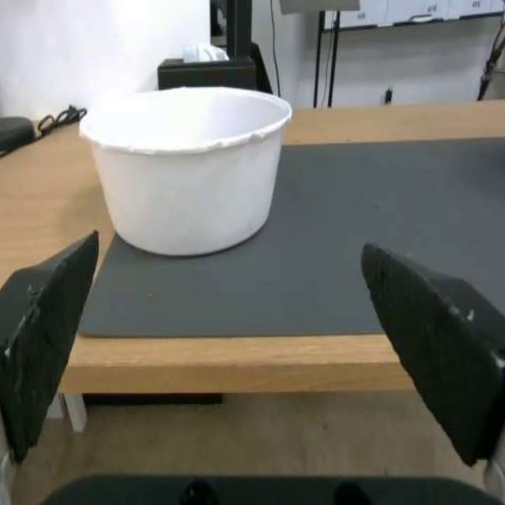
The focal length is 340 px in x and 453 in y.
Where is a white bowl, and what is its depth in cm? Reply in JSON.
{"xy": [187, 156], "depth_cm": 29.3}
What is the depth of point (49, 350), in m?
0.094
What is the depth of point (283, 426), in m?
1.125
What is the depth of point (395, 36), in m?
2.779
